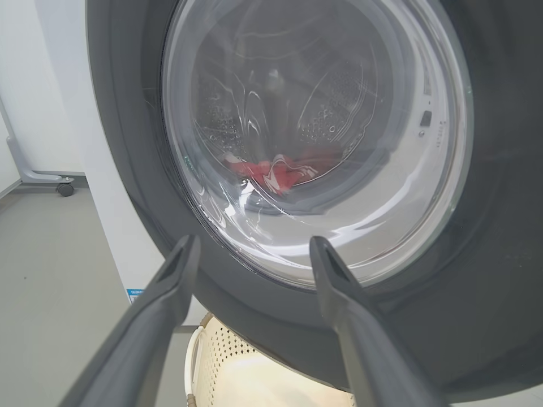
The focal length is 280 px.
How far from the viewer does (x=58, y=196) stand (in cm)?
101.8

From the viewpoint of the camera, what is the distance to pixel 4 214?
0.893 metres

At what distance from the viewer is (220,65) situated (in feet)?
1.176

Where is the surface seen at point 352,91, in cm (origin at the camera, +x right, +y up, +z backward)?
(11.0, 15.3, -39.1)

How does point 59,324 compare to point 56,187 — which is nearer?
point 59,324

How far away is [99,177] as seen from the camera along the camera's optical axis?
379 mm

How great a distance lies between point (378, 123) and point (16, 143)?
1234mm

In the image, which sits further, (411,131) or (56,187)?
(56,187)

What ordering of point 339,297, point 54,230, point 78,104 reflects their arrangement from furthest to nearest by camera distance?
1. point 54,230
2. point 78,104
3. point 339,297

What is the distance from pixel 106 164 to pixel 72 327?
0.420 metres

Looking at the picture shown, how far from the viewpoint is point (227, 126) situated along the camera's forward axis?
0.416 metres

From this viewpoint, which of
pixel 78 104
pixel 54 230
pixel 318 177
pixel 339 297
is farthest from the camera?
pixel 54 230

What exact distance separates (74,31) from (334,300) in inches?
15.32

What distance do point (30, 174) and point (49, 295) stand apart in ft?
2.129

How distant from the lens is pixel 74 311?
1.923 ft

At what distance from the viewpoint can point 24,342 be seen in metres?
0.509

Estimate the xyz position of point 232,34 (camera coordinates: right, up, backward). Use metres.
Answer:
(-0.048, 0.204, -0.339)

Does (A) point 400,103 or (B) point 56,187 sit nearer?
(A) point 400,103

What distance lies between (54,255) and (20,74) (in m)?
0.619

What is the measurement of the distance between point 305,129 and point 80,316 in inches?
24.33

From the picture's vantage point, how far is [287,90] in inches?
15.80

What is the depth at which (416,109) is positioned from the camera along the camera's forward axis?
14.79 inches

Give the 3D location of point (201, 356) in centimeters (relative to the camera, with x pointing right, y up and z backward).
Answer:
(-10.6, -23.4, -40.3)
